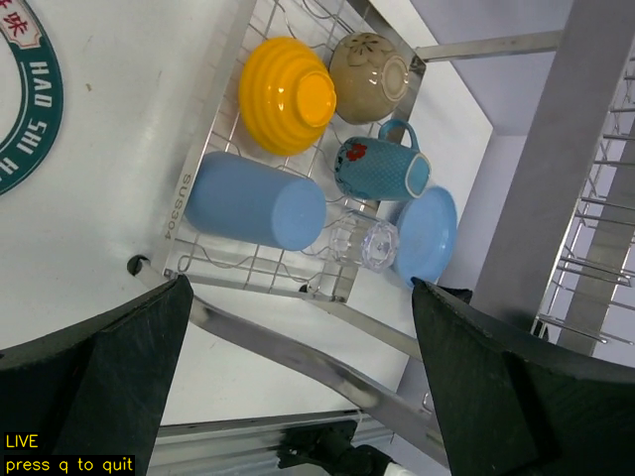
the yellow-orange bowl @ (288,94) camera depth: 0.387m.
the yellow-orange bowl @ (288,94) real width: 0.109m.
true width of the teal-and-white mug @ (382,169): 0.113m.
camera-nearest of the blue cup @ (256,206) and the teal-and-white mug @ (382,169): The blue cup.
